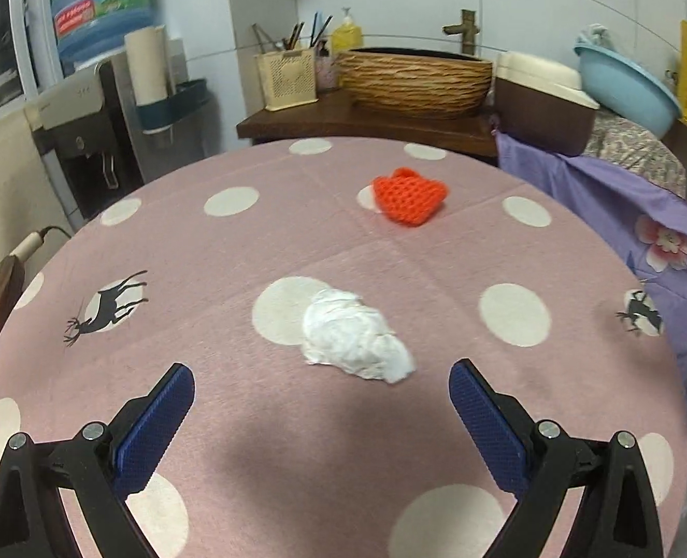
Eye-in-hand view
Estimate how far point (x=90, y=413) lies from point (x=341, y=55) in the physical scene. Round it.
Roughly 76 cm.
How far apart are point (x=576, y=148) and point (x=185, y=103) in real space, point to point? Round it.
Roughly 82 cm.
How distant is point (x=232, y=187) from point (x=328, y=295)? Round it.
Roughly 24 cm.
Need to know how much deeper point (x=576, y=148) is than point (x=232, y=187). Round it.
Roughly 7 cm.
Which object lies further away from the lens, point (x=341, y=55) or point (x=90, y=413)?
Point (x=341, y=55).
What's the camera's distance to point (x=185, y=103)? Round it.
Roughly 55 cm.
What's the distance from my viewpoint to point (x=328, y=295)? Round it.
Roughly 25 cm.
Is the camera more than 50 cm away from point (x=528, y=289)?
No.
